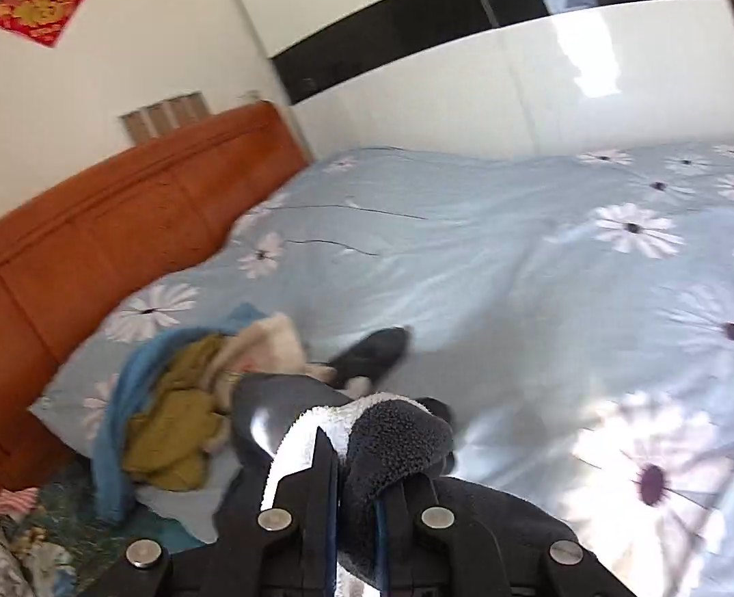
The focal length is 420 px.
As for the white wardrobe seen at 486,64 and the pale blue daisy-print duvet seen at 657,269, the farther away is the white wardrobe.
Out of the point at 441,383 and the point at 81,107, the one further from the camera is the point at 81,107.
Relative to the camera, the point at 506,9 sits at a depth of 1.278 m.
Along the optical axis, the point at 412,169 is offset behind the point at 644,271 by 0.813 m.
